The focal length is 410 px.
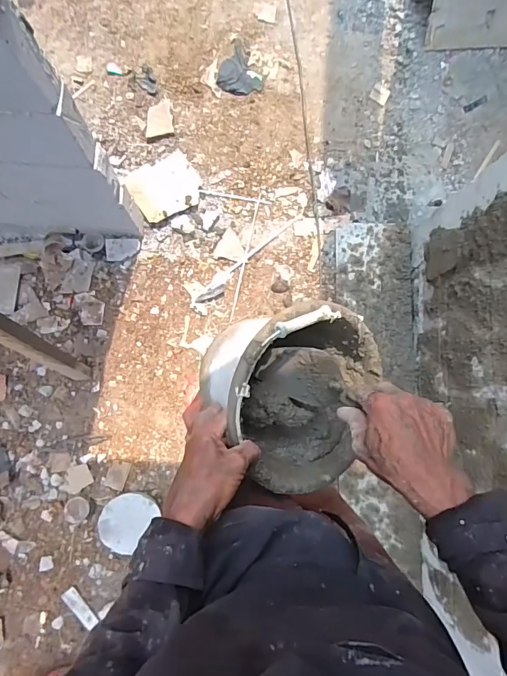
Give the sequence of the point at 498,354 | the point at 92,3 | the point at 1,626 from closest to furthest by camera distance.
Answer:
the point at 498,354 < the point at 1,626 < the point at 92,3

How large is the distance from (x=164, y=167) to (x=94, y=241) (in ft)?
1.20

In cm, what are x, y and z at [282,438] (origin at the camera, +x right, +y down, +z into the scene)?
(4.6, 16.2, 65.9)

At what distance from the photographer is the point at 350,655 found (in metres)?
0.25

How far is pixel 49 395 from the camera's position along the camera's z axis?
1.37 metres

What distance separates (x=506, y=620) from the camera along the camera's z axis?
0.34 metres

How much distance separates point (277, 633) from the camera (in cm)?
33.6

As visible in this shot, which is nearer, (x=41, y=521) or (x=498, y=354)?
(x=498, y=354)

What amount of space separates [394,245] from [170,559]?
1321 millimetres

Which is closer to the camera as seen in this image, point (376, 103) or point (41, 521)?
point (41, 521)

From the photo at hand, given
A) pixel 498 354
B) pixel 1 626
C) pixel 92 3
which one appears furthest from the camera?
pixel 92 3

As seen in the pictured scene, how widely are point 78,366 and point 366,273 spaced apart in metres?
1.02

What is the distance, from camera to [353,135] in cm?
157.8

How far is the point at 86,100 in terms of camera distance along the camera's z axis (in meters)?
1.46

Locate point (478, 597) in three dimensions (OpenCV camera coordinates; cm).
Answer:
(19.9, 23.0, 36.3)

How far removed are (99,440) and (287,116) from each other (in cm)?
135.5

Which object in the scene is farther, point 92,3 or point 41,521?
point 92,3

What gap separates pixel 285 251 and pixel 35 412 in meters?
1.02

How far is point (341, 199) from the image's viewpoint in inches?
60.66

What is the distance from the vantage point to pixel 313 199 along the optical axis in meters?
1.53

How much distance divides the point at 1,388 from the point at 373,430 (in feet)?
4.45

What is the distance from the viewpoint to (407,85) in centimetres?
161.0

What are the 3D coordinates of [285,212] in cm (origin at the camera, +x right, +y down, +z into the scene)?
(11.8, -46.7, 152.5)
